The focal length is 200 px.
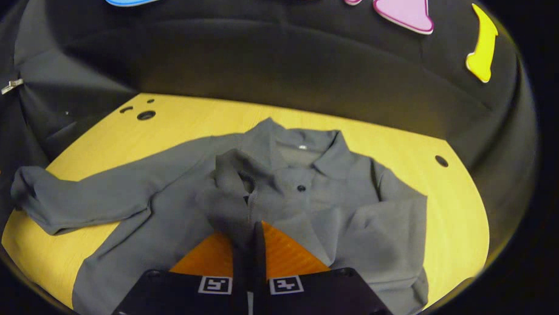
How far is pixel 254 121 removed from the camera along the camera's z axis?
1.475 feet

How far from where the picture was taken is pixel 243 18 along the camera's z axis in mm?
277

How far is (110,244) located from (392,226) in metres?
0.41

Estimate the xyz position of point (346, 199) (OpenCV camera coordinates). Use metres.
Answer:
(0.112, 0.079, 0.303)

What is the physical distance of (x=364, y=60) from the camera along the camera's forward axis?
34.6cm

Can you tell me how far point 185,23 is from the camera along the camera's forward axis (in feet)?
0.89

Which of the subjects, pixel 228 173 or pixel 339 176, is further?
pixel 339 176

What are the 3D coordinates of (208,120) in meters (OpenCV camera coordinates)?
(-0.168, -0.100, 0.433)

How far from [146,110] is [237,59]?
12.05 inches

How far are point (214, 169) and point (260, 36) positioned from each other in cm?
30.5

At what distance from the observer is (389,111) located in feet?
1.55

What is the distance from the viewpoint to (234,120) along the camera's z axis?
0.44 m

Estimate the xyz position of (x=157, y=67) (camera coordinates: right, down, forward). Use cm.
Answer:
(-30.7, -26.3, 37.6)

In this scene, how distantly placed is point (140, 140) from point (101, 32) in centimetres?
36.8

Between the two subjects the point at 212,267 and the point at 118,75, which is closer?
the point at 212,267

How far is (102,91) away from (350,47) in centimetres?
71.2

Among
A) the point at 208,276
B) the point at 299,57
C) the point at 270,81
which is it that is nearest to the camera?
the point at 208,276

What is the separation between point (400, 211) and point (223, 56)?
491 millimetres

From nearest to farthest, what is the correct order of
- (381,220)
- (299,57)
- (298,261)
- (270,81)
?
(298,261) → (381,220) → (299,57) → (270,81)

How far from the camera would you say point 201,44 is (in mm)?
327

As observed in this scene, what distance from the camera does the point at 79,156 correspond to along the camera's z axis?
271 mm

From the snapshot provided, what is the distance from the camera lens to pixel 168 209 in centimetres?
23.9
